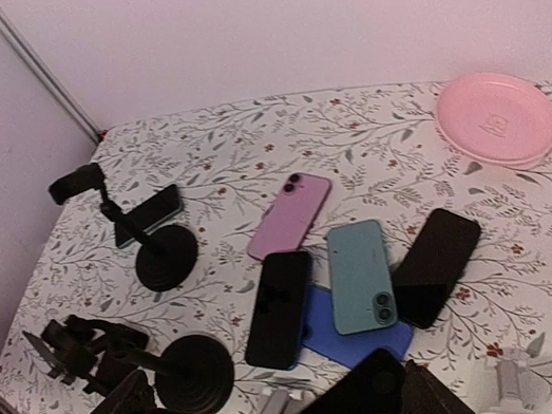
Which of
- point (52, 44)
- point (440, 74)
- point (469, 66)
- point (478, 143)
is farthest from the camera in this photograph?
point (52, 44)

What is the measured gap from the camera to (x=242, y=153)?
0.62 metres

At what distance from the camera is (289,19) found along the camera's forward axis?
0.54 meters

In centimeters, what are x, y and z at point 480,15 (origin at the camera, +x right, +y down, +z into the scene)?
(31.3, -29.2, 43.5)

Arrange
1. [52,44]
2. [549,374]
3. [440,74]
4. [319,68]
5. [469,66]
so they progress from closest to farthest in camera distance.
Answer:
[549,374] < [469,66] < [440,74] < [319,68] < [52,44]

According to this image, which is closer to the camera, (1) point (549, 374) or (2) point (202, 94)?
(1) point (549, 374)

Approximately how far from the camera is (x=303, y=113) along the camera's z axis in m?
0.63

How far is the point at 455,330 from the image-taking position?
1.126 feet

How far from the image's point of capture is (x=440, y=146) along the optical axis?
1.595ft

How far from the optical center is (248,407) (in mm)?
373

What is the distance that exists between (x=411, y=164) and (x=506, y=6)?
297 millimetres

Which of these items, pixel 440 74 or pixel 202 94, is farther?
pixel 202 94

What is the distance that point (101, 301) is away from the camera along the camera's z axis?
54.2 cm

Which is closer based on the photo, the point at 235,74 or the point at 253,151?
the point at 253,151

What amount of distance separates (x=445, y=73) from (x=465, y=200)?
25.5 centimetres

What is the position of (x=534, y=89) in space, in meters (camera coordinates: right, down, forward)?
(0.408, -0.186, 0.446)

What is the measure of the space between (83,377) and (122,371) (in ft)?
0.77

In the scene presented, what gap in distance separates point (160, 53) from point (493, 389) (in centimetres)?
75.6

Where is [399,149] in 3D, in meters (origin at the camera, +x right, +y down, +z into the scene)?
(0.183, -0.085, 0.508)

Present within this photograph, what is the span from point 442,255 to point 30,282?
77.8cm

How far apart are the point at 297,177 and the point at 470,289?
0.952 feet

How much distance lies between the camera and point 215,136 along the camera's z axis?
26.62 inches

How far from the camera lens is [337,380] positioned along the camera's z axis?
0.36m
